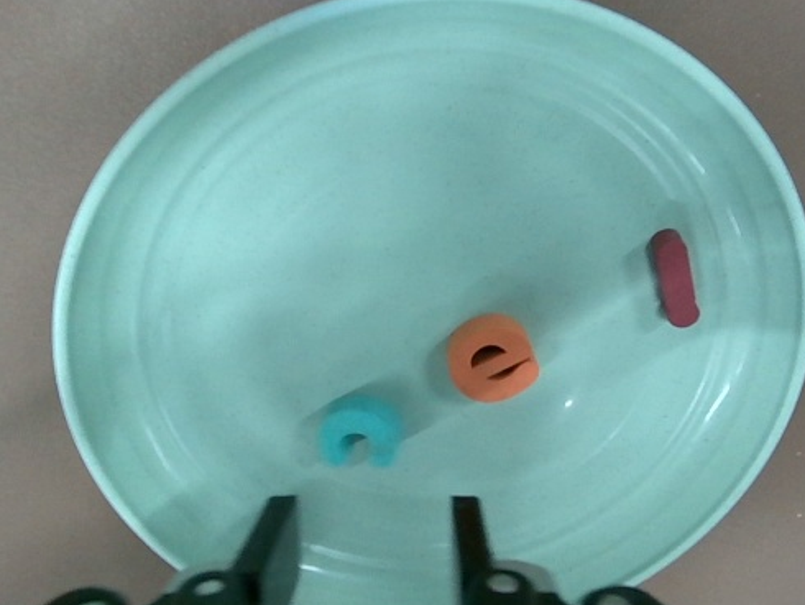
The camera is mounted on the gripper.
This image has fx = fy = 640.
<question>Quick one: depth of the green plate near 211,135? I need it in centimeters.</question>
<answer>14 cm</answer>
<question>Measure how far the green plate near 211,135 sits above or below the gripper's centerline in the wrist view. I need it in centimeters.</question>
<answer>up: 10 cm</answer>
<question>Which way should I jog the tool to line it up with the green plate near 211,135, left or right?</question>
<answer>left</answer>
